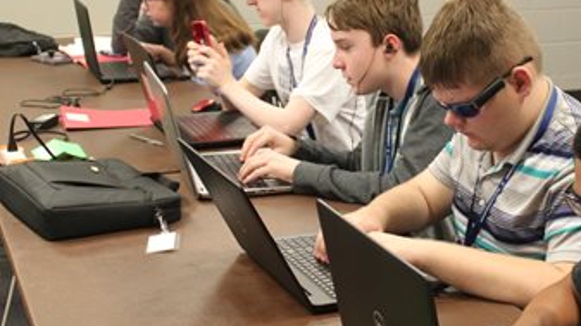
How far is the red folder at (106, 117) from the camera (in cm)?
322.9
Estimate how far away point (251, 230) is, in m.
1.95
